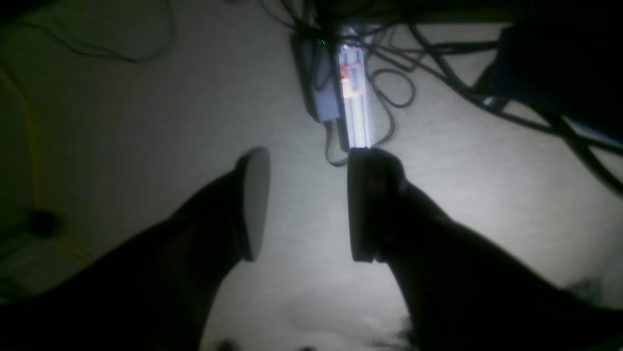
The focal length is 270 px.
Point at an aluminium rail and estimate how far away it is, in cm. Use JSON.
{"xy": [355, 97], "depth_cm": 66.0}
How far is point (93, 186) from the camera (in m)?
0.723
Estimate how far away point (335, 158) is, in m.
0.775
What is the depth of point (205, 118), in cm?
67.4
